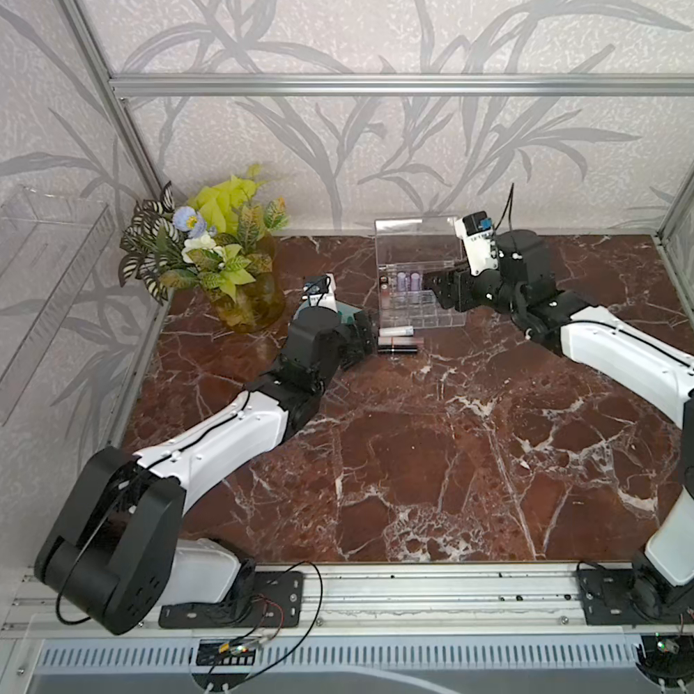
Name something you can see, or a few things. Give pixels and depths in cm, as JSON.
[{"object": "artificial plant in vase", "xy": [219, 242], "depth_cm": 90.5}]
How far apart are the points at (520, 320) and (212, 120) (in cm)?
74.7
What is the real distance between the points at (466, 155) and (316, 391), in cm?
65.9
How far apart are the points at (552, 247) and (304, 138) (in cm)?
61.9
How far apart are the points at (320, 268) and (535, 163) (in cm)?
53.5
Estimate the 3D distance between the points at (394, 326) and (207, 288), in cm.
36.3
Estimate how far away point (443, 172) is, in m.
1.151
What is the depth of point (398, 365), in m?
1.011
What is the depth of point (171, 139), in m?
1.071
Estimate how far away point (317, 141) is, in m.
1.084
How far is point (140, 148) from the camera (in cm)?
105.2
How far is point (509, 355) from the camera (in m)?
1.017
